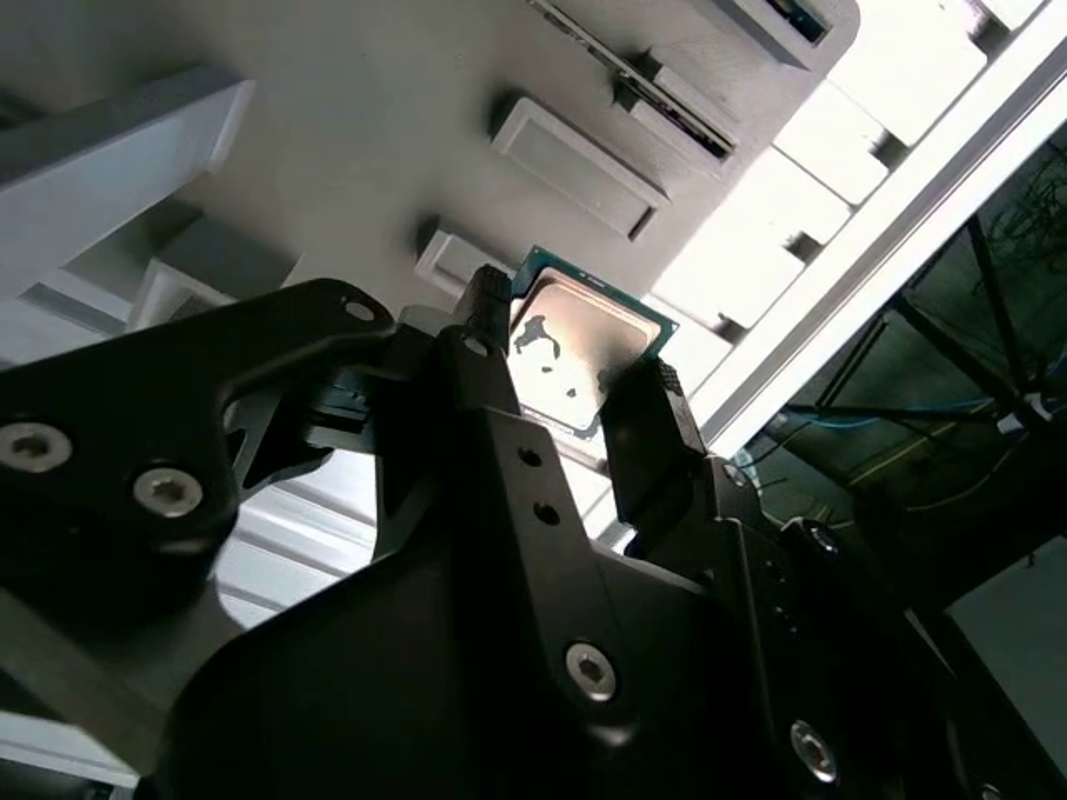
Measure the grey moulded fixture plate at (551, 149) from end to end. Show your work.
Physical size ≈ 5.5 cm
Edges: (505, 118), (651, 217)
Size in the image = sqrt((651 - 505)^2 + (217 - 118)^2) = 176 px
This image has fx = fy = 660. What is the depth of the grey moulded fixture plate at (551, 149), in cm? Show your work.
Depth = focal length * physical size / size in the image = 660 * 5.5 / 176 = 20.6 cm
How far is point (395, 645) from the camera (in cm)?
6.6
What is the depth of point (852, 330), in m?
0.255
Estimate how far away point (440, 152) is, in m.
0.207
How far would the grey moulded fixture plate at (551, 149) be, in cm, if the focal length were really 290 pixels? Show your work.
Depth = focal length * physical size / size in the image = 290 * 5.5 / 176 = 9.1 cm
